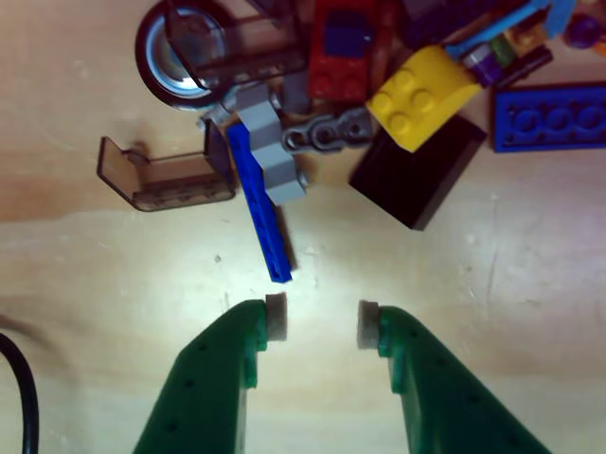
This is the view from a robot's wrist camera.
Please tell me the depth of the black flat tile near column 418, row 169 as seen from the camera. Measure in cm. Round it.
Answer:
I'd estimate 14 cm.
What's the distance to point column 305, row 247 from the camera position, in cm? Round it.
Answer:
Approximately 17 cm.
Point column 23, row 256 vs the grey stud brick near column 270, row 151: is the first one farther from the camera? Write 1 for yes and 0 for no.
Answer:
1
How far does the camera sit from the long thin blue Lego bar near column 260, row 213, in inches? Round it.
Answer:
Looks like 6 in.
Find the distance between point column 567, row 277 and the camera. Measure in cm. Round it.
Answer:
Somewhere near 15 cm.
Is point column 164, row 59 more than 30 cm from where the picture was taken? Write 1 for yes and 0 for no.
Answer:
0
